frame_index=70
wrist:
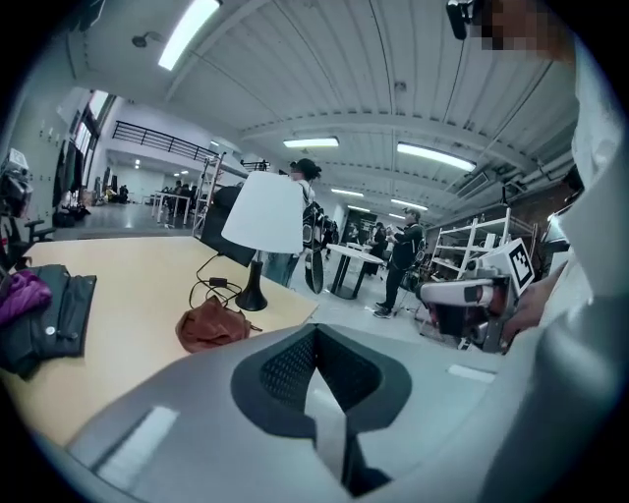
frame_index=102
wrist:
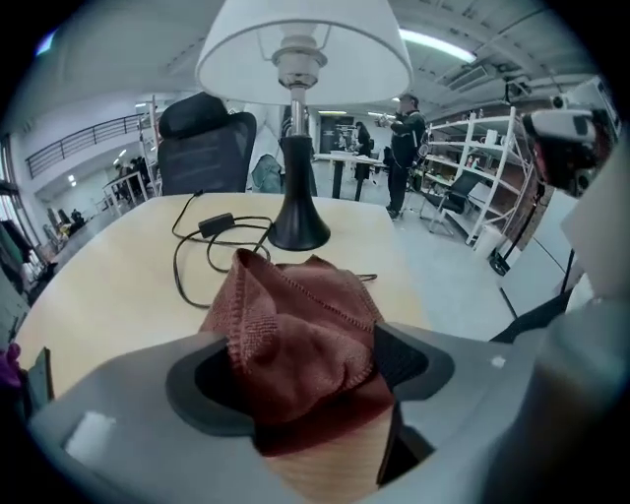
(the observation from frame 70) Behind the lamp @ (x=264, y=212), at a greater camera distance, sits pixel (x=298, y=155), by 3.56 metres.
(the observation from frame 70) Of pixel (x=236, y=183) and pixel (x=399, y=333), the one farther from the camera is pixel (x=236, y=183).
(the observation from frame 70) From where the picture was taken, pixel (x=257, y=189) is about 0.29 metres away.
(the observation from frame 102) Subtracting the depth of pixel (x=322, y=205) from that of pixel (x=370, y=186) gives 3.15 metres.
